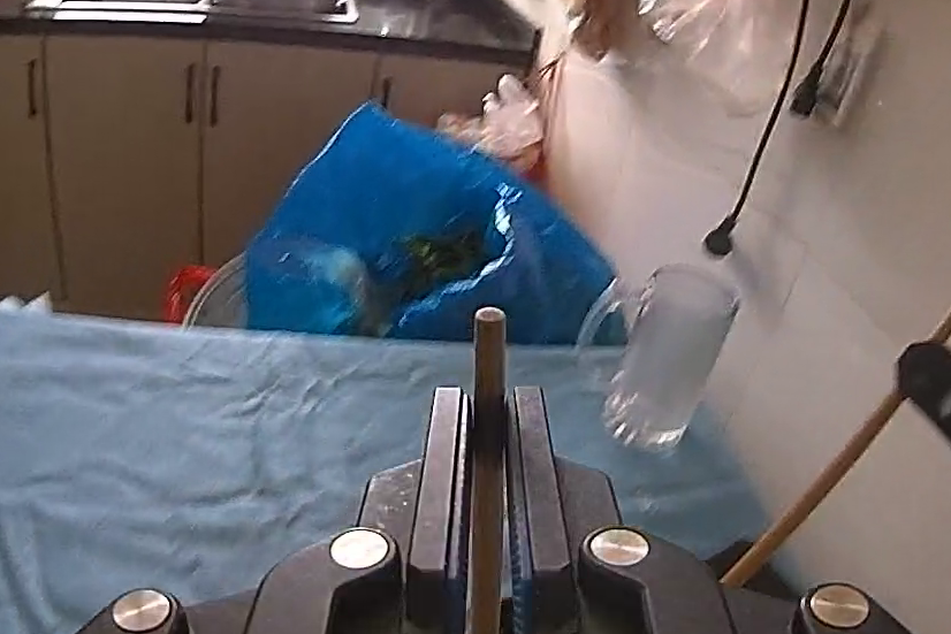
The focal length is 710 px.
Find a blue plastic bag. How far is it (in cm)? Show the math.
Position in the image: (389, 185)
Edges: (272, 214), (583, 234)
Span in the image = √((583 − 272)² + (234 − 214)²) = 312 px
True span ≈ 39.4 cm
Distance from the camera = focal length × true span / span in the image = 710 × 39.4 / 312 = 89.7 cm
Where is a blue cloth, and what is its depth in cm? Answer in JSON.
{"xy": [89, 460], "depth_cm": 45.5}
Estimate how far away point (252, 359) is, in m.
0.61
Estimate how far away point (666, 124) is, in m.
0.99
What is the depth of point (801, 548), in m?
0.65
